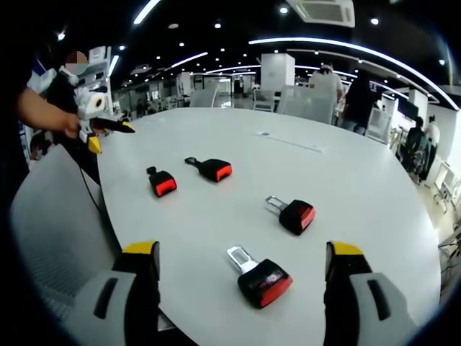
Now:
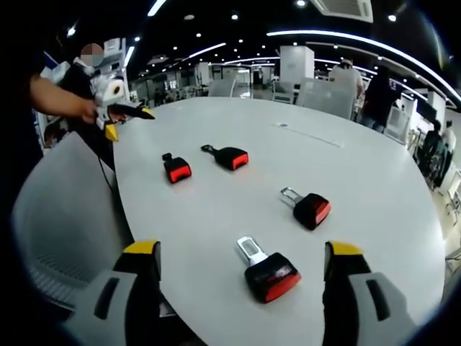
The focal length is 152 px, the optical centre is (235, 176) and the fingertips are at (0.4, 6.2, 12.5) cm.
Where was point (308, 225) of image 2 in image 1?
[295, 231]
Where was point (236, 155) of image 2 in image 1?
[220, 166]
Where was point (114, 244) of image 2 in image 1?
[104, 259]
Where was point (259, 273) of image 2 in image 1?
[251, 280]
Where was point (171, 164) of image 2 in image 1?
[156, 178]
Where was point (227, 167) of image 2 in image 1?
[212, 179]
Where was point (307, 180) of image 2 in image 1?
[291, 187]
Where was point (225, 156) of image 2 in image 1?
[209, 167]
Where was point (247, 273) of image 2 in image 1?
[240, 281]
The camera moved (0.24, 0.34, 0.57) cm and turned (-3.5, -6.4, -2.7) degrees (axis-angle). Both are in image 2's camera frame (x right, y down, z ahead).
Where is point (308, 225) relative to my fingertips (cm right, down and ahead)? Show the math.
Same point in image 1: (295, 231)
Lens distortion: too large to triangulate
Depth by eye: about 19.4 cm
Right of the camera: about 10.6 cm
Down from the camera: about 7.2 cm
Offset = (right, down, depth) - fingertips = (10.6, 7.2, 19.4) - (0.4, 6.2, 12.5) = (10.2, 1.0, 6.9) cm
Between the fingers? no
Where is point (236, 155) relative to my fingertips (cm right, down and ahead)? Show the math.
Same point in image 1: (220, 166)
Lens distortion: small
With the camera's turn undone = (220, 166) rotated by (3.5, 6.4, 2.7) degrees = (238, 156)
Parallax in x = 238 - 236 = 2 px, too small to triangulate
Depth by eye: about 32.0 cm
Right of the camera = (x - centre x) * depth / focal length = (236 - 235) * 32.0 / 152 = 0.2 cm
Down from the camera = (y - centre y) * depth / focal length = (155 - 176) * 32.0 / 152 = -4.4 cm
Offset = (right, down, depth) - fingertips = (0.2, -4.4, 32.0) - (0.4, 6.2, 12.5) = (-0.2, -10.6, 19.5) cm
Between the fingers? no
